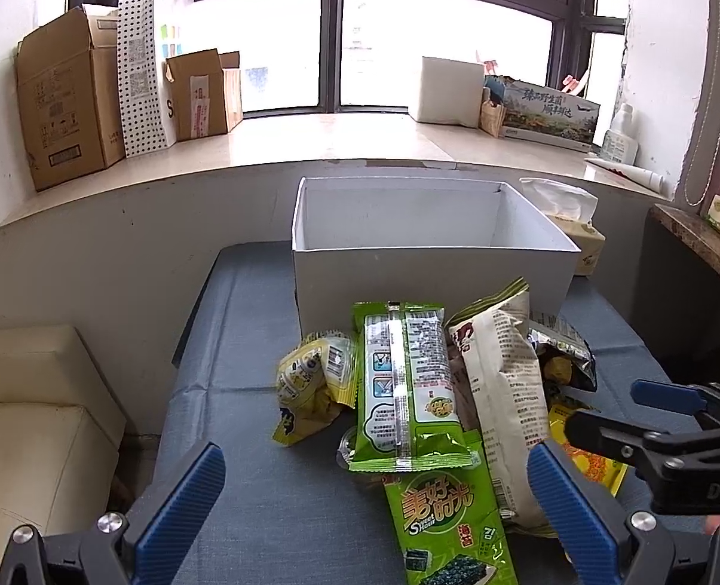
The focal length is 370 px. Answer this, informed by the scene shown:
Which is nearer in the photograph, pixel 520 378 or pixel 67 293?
pixel 520 378

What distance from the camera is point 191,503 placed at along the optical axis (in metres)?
0.081

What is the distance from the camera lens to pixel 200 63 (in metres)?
0.640

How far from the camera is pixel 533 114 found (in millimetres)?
772

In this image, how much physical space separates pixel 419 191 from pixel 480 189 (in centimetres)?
9.0

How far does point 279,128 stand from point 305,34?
0.374 m

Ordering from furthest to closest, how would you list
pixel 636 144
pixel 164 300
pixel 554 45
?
pixel 554 45, pixel 636 144, pixel 164 300

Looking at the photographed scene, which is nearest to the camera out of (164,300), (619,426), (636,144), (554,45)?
(619,426)

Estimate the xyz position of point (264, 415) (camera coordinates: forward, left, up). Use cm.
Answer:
(31.0, 8.7, -10.9)

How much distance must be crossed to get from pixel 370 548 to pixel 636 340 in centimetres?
43.4

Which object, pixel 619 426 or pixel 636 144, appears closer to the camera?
pixel 619 426

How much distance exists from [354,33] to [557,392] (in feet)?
3.400

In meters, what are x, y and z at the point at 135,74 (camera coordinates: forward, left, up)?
(0.582, 0.486, 0.489)

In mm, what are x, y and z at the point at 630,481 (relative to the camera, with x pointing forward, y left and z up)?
(236, -250, -167)

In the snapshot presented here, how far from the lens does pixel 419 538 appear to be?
0.188m

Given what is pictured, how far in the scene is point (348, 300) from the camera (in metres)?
0.338

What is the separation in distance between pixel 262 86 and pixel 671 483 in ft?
3.784

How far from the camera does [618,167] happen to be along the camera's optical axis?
67.5 cm

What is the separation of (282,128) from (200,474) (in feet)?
2.670

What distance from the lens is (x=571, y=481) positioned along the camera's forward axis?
0.076 meters

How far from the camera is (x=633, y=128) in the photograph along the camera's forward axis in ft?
2.177

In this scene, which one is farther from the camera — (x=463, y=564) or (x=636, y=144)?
(x=636, y=144)

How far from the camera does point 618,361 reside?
0.363 meters
